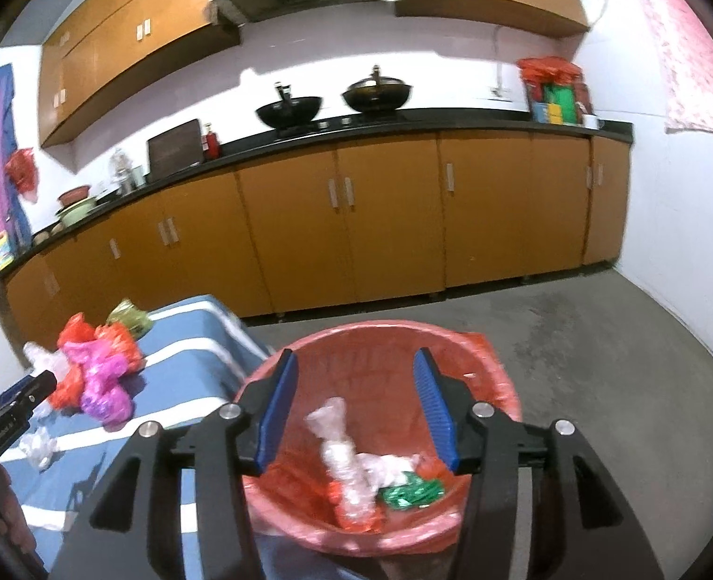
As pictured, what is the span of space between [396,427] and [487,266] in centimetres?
96.6

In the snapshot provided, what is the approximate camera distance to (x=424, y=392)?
0.344ft

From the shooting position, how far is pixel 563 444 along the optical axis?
0.191 feet

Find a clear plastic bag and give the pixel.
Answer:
(345, 458)

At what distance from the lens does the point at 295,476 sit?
28.6 cm

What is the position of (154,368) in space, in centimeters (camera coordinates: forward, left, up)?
(32.6, 28.7, -11.3)

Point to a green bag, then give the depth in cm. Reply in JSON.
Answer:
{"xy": [410, 491], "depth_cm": 33.9}

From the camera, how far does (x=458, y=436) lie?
2.80 inches

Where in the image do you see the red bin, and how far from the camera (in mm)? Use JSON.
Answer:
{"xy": [495, 383], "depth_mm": 248}

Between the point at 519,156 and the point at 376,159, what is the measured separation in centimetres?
57.6

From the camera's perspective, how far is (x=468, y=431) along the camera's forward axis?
0.238 ft

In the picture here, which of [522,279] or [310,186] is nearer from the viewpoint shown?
[310,186]

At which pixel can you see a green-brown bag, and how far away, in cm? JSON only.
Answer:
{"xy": [131, 320], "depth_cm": 38.1}

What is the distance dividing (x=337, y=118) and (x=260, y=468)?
1.586m

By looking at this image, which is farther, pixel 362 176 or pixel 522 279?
pixel 522 279

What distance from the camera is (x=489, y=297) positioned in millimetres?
1215

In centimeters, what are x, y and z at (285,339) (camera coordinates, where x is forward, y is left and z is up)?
(119.0, 30.0, -21.1)

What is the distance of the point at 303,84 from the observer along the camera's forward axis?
4.057ft

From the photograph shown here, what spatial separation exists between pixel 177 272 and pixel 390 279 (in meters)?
0.954

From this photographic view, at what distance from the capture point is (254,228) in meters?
1.060

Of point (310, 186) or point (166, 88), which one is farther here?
point (166, 88)
